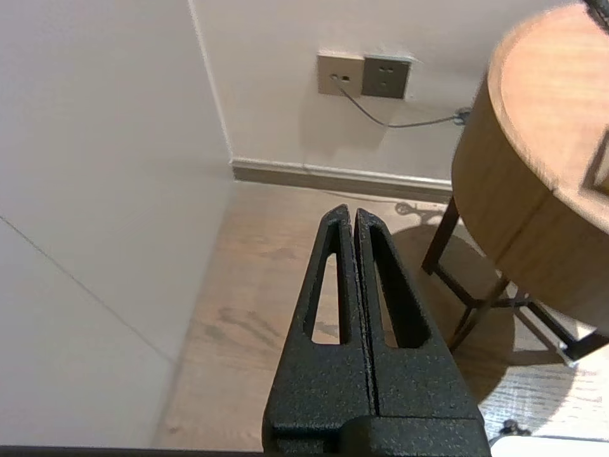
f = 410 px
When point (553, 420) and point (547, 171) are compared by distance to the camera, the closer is point (547, 171).
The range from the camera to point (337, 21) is 29 inches.
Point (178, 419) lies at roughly 34 inches from the camera.
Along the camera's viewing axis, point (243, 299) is 40 inches out.
